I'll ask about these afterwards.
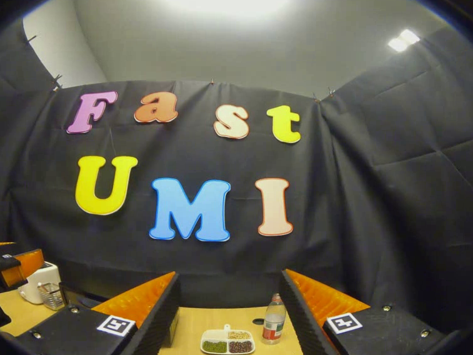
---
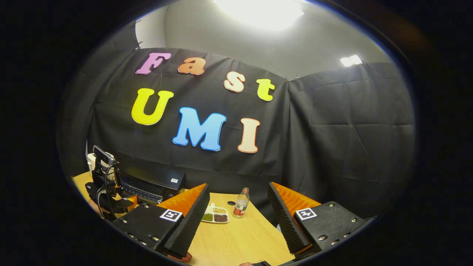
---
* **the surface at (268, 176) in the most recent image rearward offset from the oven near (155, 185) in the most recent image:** 0.503 meters
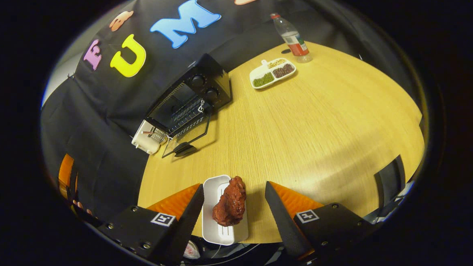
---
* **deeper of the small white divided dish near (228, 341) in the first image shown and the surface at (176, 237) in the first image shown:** the surface at (176, 237) in the first image shown
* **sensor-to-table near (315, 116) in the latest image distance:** 0.216 meters
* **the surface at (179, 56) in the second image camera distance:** 0.711 meters
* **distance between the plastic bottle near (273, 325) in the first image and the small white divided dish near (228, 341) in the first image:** 0.148 meters
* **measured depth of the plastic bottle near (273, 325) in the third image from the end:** 0.391 meters
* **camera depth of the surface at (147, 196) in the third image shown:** 0.455 meters
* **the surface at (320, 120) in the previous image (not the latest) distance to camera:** 0.670 meters
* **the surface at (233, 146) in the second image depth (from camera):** 0.803 meters
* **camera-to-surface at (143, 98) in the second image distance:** 0.623 meters
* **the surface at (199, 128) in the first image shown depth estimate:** 0.895 meters
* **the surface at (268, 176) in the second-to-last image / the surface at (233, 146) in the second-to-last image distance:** 0.385 meters
